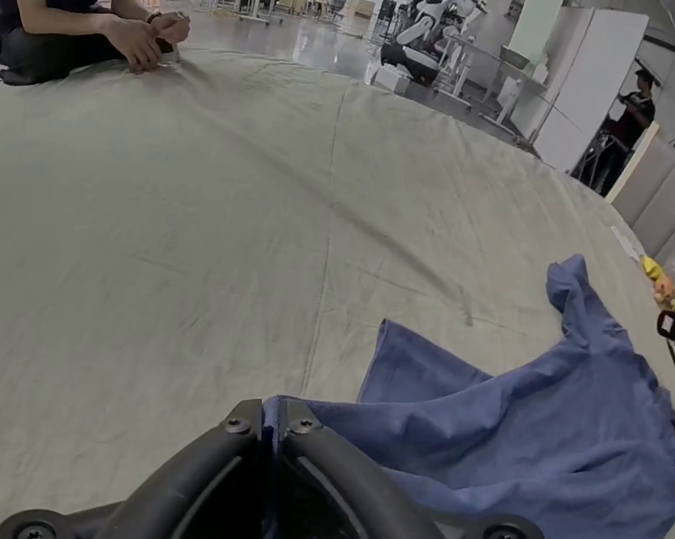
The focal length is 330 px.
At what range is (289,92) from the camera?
62.1cm

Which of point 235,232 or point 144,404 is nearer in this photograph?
point 144,404

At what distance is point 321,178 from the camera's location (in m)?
0.411

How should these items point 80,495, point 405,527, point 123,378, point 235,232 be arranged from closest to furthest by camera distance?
point 405,527
point 80,495
point 123,378
point 235,232

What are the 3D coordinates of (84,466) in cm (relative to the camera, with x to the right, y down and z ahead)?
(-14.2, 12.2, 13.3)

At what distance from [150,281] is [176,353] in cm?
6.8

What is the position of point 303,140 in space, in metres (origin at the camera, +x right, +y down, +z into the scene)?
(-0.046, -0.195, 0.473)

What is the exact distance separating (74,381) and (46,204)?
20.4 centimetres

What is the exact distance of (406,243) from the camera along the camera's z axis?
0.375 m

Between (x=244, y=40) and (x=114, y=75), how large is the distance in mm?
3377

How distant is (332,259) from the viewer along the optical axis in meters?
0.316

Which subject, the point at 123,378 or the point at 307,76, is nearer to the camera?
the point at 123,378

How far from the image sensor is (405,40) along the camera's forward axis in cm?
320.1

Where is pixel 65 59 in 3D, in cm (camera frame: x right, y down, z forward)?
(-57.5, -47.4, 45.3)

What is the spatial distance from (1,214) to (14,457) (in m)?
0.249

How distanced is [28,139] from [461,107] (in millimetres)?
3859

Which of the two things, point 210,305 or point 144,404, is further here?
point 210,305

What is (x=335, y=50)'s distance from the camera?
356.2cm

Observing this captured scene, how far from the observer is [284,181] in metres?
0.380

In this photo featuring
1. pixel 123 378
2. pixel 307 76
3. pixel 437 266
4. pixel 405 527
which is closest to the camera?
pixel 405 527

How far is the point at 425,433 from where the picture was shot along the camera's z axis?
20.2 centimetres

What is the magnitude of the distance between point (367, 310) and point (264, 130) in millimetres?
328

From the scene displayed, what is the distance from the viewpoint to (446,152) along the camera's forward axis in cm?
63.7
